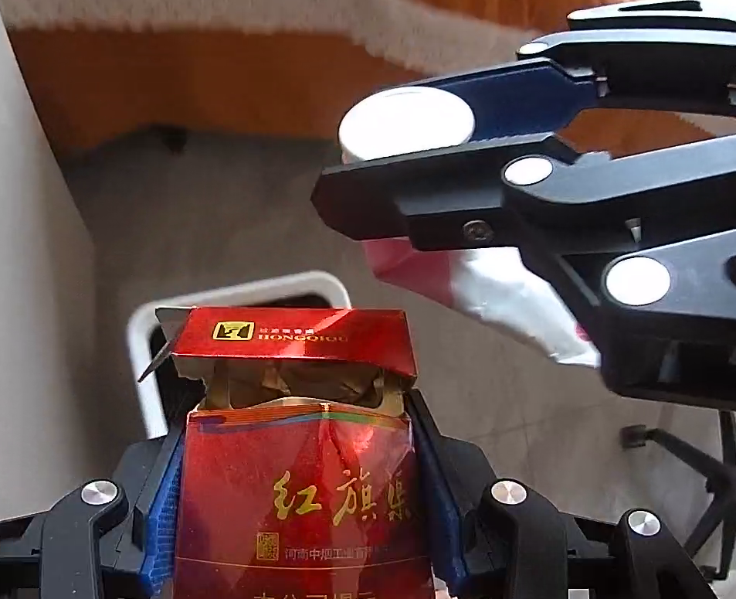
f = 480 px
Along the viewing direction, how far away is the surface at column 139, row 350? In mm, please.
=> About 379mm from the camera.
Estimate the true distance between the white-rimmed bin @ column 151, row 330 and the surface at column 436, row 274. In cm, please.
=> roughly 34.6cm
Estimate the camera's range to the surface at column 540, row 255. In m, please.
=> Its depth is about 0.068m.
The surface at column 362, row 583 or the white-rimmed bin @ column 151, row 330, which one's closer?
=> The surface at column 362, row 583 is in front.
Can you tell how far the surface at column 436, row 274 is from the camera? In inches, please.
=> About 4.7in.
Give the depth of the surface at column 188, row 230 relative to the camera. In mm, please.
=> 726mm or so.
